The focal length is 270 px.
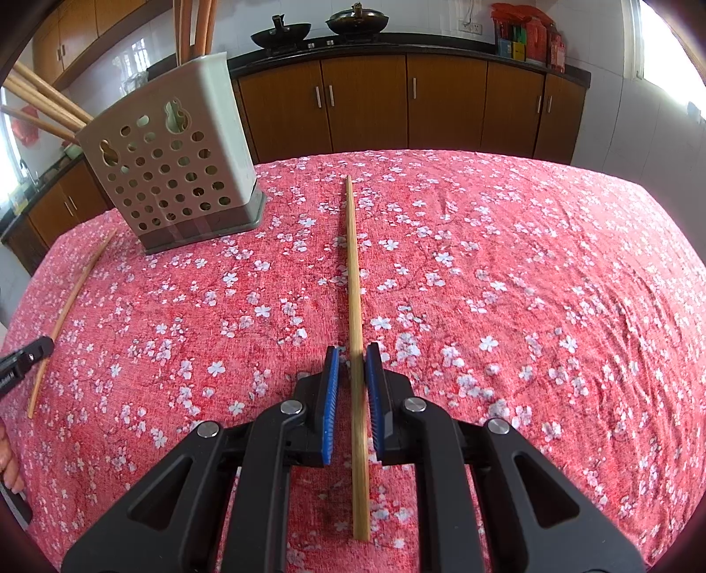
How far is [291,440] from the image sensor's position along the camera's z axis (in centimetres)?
6.8

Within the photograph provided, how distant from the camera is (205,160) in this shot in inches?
6.16

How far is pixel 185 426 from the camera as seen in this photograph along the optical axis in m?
0.11

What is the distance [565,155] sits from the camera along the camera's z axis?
119.2 cm

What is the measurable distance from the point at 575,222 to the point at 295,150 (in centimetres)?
127.8

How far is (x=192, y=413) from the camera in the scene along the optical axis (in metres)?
0.11

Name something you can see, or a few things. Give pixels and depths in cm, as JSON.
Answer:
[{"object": "perforated beige utensil holder", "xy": [176, 176], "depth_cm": 15.9}]

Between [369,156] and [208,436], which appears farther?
[369,156]

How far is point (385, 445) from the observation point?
6.6 cm

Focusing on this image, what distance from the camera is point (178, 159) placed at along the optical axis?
15.0 cm

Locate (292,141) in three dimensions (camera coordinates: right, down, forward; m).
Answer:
(-0.290, -0.701, 1.159)

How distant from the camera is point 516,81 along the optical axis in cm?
89.3

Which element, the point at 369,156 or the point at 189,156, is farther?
the point at 369,156

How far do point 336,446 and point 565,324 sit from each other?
145 millimetres

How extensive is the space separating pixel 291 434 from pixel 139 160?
20.8cm

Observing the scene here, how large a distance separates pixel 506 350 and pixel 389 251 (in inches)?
3.80

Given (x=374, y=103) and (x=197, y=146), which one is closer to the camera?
(x=197, y=146)

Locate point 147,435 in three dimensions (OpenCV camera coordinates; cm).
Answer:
(-11.5, 8.4, 10.3)
